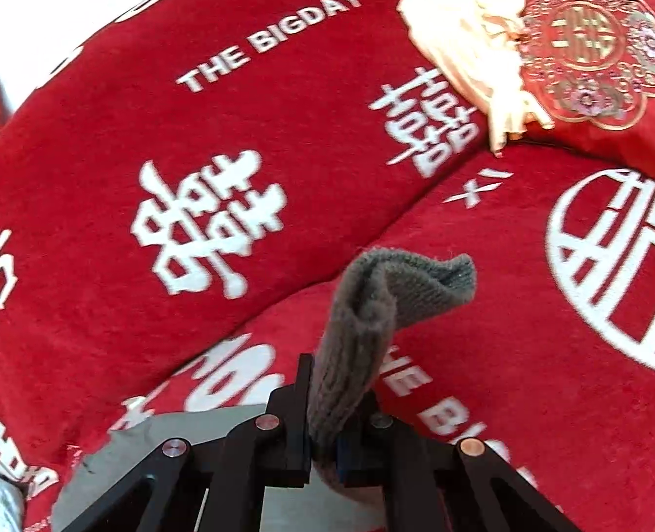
[request] What's nearer the camera in this picture, the spot at pixel 430,235 or the spot at pixel 495,391?
[reply] The spot at pixel 495,391.
[request] What's the camera's distance to the spot at pixel 255,82, in cm? Round it.
[reply] Approx. 35 centimetres.
[request] does the spot at pixel 468,369 sit closer to the lens than the spot at pixel 409,72 does
[reply] Yes.
[request] What's the camera's distance to the spot at pixel 493,193, in cm? Round it.
[reply] Approx. 35 centimetres.
[request] So how far is the spot at pixel 414,84 from the spot at pixel 495,391, in cm? Round it.
[reply] Approx. 40 centimetres.
[request] Tell me how far it is between the spot at pixel 255,82 and the spot at pixel 493,193. Use cm. Round it.
[reply] Approx. 35 centimetres.
[request] From where this photo was taken, how far away is the spot at pixel 414,84, in cm? Round it.
[reply] Approx. 37 centimetres.
